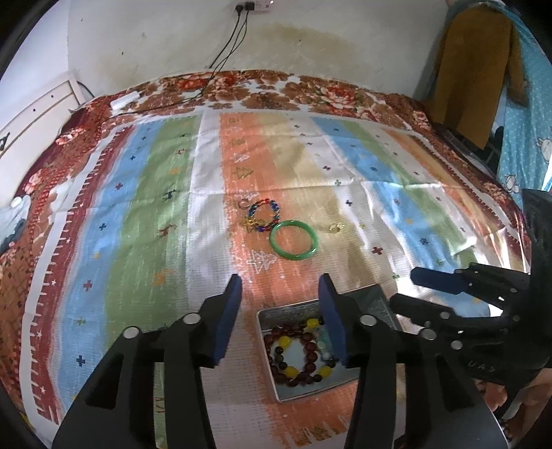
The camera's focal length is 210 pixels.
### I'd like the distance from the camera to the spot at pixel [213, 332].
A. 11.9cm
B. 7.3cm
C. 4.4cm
B

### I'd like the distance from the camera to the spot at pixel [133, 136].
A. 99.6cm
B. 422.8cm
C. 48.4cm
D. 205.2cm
C

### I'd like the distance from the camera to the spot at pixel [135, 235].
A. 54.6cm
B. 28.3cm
B

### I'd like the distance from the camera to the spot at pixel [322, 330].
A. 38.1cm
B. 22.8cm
B

